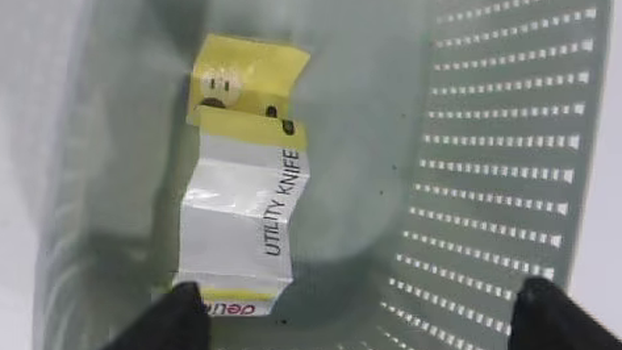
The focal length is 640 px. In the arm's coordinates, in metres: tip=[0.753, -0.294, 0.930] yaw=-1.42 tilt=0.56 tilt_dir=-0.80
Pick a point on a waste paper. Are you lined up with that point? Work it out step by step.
Waste paper: pixel (246, 201)
Where the gripper would land: (204, 208)
Gap right in the image ≈ 0.013 m
Gap up in the image ≈ 0.001 m
Image right, in the arm's axes = (cos(yaw), sin(yaw)) = (cos(-1.42), sin(-1.42)) = (0.150, -0.989)
Image up, in the arm's axes = (-sin(yaw), cos(yaw)) = (0.989, 0.150)
Move = gap right * image right + gap up * image up = 0.013 * (0.150, -0.989) + 0.001 * (0.989, 0.150) = (0.003, -0.013) m
New position = tip + move = (0.753, -0.294) + (0.003, -0.013) = (0.756, -0.307) m
Length of the move = sqrt(0.003^2 + (-0.013)^2) = 0.013 m
Lined up (within 0.02 m)? 0.013 < 0.02, so yes
